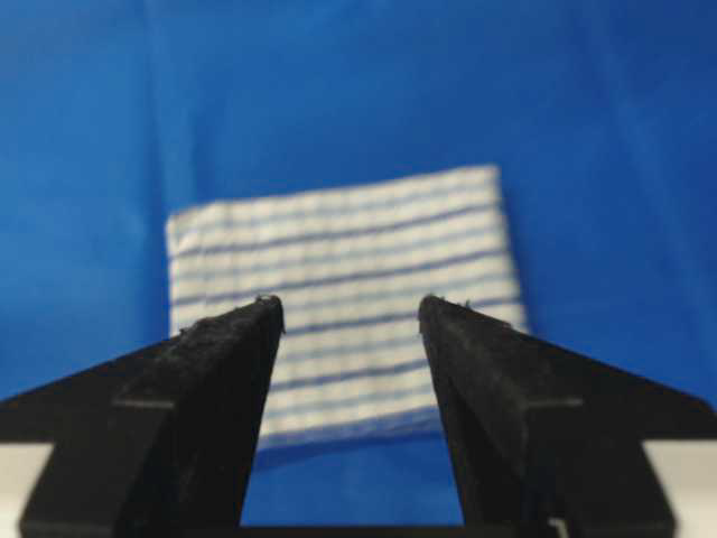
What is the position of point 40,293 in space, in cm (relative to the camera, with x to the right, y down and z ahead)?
(-17.5, 0.8, 40.6)

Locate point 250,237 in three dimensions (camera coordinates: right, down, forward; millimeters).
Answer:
(-58, -24, 408)

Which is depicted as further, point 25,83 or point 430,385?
point 25,83

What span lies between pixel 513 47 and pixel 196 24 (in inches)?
8.26

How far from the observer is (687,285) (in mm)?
381

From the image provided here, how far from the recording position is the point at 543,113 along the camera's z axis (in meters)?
0.434

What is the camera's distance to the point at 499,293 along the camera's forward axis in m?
0.380

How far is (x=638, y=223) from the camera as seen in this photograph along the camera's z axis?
15.73 inches

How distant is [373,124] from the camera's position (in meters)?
0.438

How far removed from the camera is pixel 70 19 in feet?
1.639

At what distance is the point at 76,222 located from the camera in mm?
425

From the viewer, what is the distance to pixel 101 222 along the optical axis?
0.424 m

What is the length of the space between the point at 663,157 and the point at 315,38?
227 millimetres

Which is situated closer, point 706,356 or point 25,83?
point 706,356

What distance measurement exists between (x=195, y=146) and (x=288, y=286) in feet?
0.380

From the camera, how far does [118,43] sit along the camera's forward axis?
0.487m

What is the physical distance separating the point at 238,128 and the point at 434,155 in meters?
0.121

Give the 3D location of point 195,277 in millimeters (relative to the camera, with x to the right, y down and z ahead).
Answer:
(-87, -1, 399)

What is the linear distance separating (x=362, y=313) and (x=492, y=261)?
75mm

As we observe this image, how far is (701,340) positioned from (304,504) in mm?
214
